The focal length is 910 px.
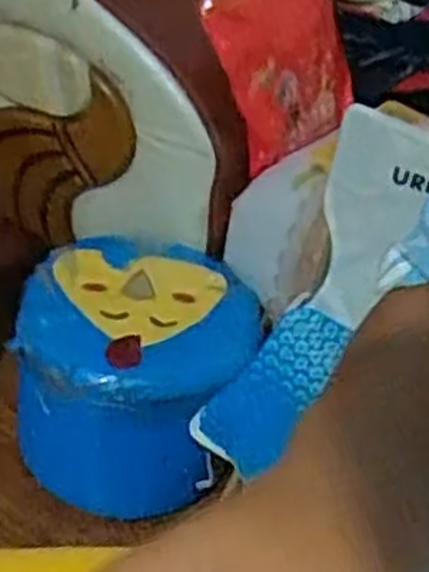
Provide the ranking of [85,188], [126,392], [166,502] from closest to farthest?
[126,392], [166,502], [85,188]

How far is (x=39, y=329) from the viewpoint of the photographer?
1.15m

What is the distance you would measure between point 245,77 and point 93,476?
533 millimetres

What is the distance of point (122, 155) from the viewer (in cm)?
125.6

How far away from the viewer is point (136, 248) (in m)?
1.26

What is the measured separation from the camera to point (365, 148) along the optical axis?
1.05 m

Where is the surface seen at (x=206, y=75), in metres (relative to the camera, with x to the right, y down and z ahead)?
(-0.011, -0.296, 1.296)

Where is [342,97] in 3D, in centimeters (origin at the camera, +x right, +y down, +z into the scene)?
(18.1, -26.5, 129.7)

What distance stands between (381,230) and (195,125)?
0.33 metres

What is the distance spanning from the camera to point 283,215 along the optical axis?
1227mm

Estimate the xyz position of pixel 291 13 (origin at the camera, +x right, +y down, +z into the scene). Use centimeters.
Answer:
(10.0, -35.4, 120.3)

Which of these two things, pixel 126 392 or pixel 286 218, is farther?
pixel 286 218

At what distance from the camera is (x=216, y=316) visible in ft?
3.95

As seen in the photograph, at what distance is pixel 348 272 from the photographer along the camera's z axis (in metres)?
1.08

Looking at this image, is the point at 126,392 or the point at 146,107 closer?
the point at 126,392

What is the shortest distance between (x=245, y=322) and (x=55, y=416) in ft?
0.96

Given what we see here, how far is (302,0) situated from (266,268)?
35.6 centimetres

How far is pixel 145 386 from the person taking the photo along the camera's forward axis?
1075 mm

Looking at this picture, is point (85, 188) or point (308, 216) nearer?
point (308, 216)

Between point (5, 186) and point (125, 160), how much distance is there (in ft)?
0.69

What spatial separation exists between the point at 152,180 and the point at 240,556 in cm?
111.0

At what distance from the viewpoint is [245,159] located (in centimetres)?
127.0

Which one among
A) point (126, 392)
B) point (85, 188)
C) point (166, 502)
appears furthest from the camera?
point (85, 188)
